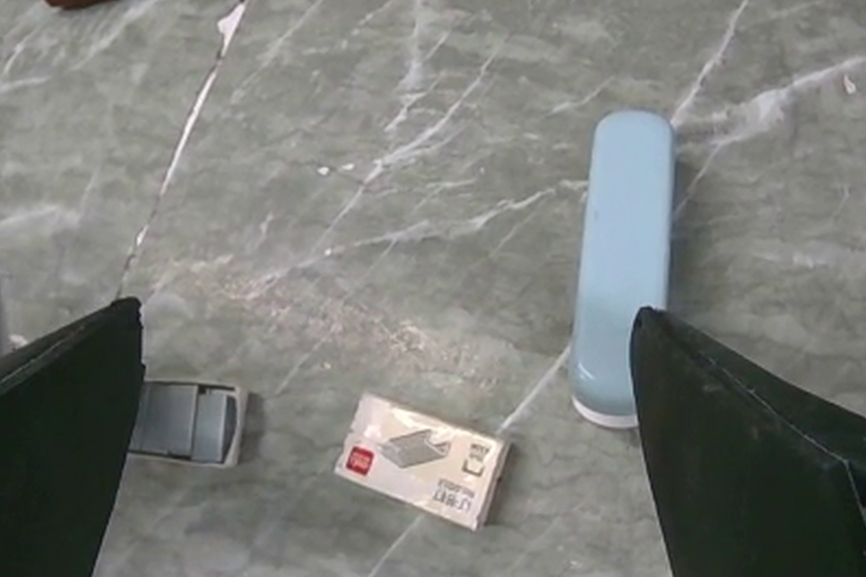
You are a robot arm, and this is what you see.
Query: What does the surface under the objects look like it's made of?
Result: Marble or marble-look stone
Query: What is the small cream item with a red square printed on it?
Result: It looks like a small box of staples.
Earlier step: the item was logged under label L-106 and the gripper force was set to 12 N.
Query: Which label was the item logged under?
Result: L-106
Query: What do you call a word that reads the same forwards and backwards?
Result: A palindrome
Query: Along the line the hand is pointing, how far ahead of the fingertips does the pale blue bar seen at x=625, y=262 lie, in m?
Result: 0.085
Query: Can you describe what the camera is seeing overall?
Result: A few small items lie on a grey-green marbled surface with white veins, seen between two dark gripper fingers. There is a long pale blue object with rounded ends, a small printed box, and a grey item partly hidden by the left finger. A bit of something reddish-brown shows at the top left edge.
